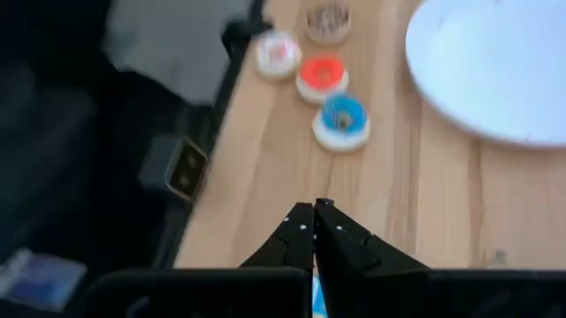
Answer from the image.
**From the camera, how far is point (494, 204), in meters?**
0.213

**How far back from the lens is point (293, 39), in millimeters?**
318

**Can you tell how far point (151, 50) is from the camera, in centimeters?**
35.1

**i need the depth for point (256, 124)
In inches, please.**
11.0

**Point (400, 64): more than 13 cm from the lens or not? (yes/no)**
yes

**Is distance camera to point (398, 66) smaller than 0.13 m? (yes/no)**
no

